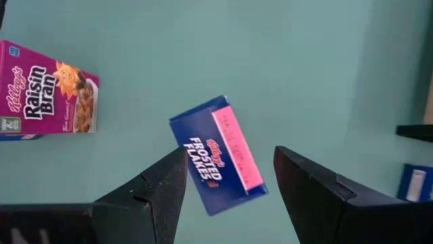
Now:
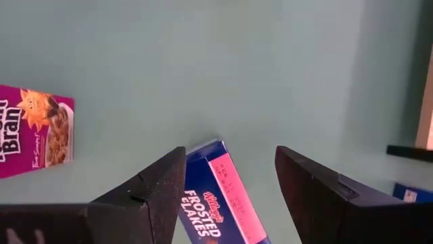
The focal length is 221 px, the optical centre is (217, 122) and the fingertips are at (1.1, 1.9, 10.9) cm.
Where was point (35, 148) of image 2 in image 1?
[65, 114]
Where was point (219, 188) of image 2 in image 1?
[221, 136]
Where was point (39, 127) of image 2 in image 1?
[69, 96]
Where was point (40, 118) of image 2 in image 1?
[70, 89]
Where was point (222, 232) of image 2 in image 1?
[222, 175]
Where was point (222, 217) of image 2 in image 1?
[223, 162]
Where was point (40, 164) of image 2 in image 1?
[69, 128]
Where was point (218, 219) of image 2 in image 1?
[219, 164]
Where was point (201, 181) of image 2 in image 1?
[205, 131]
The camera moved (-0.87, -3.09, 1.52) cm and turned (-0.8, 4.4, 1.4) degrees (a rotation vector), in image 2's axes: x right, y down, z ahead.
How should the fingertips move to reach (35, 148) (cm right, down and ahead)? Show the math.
Same point in image 1: (65, 114)
Lens distortion: small
With the camera's turn undone = (65, 114) rotated by (0.8, -4.4, -1.4) degrees = (38, 114)
Shift in y = 114 - 148 = -34 px
Pixels from centre = 114 - 122 = -8 px
Depth = (focal length * move down - pixels from centre * move ahead) / shift = (221 * (-3.09) - (-8) * 1.52) / (-34) = (-682.89 - (-12.16)) / (-34) = -670.73 / (-34) = 19.7 cm
Right of the camera ~ -16.5 cm
Down from the camera ~ 2.3 cm
From the fingertips = (right, down, depth) - fingertips = (-16.5, 2.3, 19.7) - (1.1, 1.9, 10.9) = (-17.6, 0.4, 8.8) cm
Between the fingers? no
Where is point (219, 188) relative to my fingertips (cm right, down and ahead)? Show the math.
Same point in image 1: (221, 136)
Lens distortion: small
With the camera's turn undone = (221, 136) rotated by (0.8, -4.4, -1.4) degrees = (204, 133)
Shift in y = 133 - 188 = -55 px
Pixels from centre = 133 - 122 = 11 px
Depth = (focal length * move down - pixels from centre * move ahead) / shift = (221 * (-3.09) - 11 * 1.52) / (-55) = (-682.89 - 16.72) / (-55) = -699.61 / (-55) = 12.7 cm
Right of the camera = (x - centre x) * depth / focal length = (219 - 217) * 12.7 / 221 = 0.1 cm
Down from the camera = (y - centre y) * depth / focal length = (188 - 122) * 12.7 / 221 = 3.8 cm
From the fingertips = (right, down, depth) - fingertips = (0.1, 3.8, 12.7) - (1.1, 1.9, 10.9) = (-1.0, 1.9, 1.8) cm
Between the fingers? no
